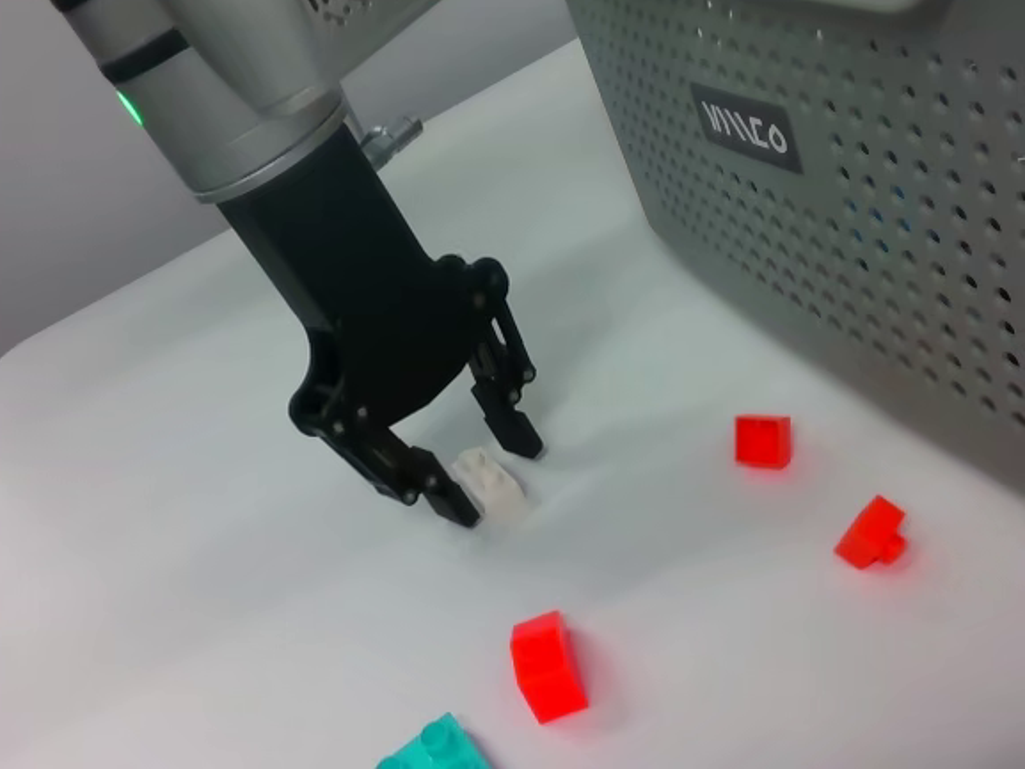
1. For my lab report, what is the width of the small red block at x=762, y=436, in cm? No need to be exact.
2
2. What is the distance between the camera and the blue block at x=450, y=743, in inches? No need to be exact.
12
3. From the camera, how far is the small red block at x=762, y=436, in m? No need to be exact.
0.36
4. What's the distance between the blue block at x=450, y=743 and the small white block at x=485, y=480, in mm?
123
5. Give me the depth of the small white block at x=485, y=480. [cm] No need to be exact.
42
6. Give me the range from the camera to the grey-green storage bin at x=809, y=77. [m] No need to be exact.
0.28
